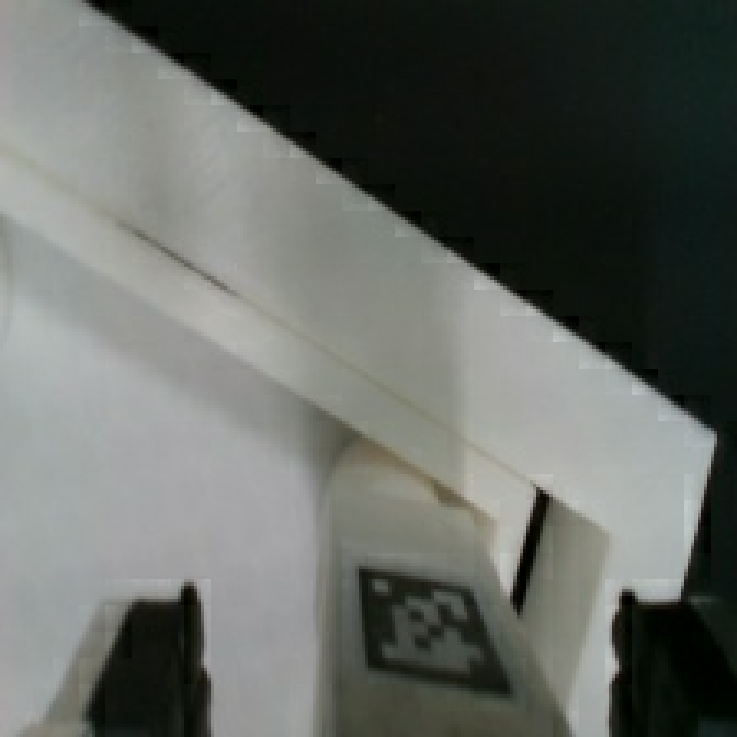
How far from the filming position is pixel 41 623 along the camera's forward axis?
0.136 meters

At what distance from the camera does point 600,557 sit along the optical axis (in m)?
0.121

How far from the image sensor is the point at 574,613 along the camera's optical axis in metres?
0.127

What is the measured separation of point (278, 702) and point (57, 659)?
0.190 feet

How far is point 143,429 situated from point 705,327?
0.499 ft

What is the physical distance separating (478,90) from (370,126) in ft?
0.093

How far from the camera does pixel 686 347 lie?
144 mm

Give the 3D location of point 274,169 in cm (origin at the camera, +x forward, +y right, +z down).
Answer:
(10.4, -2.0, -2.2)

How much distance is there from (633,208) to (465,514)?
0.069 metres

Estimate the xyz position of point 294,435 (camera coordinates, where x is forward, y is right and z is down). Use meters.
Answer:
(0.136, -0.021, 0.011)

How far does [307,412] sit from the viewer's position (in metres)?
0.136

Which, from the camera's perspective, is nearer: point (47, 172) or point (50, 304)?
point (47, 172)

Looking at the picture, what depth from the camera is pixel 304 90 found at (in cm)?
13.0

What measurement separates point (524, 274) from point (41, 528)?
0.131m

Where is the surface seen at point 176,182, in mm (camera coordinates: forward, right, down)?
(103, -39, -20)

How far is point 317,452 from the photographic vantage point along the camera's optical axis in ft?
0.450

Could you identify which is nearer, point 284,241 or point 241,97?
point 284,241

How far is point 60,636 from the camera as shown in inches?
5.38

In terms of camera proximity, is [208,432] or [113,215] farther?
[208,432]

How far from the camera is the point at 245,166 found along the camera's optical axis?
0.340ft
